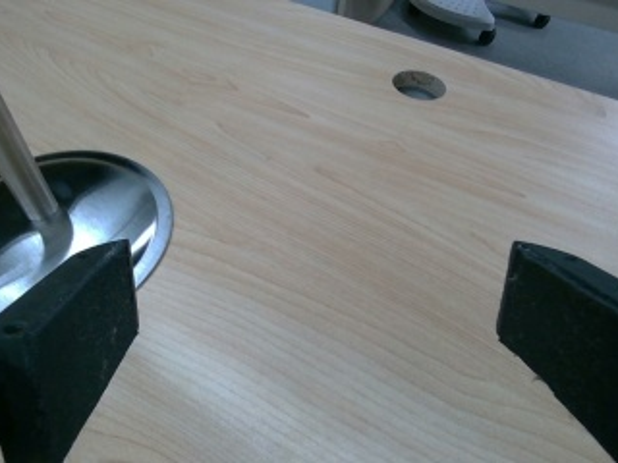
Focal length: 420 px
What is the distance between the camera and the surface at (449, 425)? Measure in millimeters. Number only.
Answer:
211
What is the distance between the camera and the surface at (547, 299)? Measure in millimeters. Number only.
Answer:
85
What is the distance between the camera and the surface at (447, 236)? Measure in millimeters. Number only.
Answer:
286
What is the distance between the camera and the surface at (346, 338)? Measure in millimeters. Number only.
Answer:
234
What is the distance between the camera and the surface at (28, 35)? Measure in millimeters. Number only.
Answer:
398
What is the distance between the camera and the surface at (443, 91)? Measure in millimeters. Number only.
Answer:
400
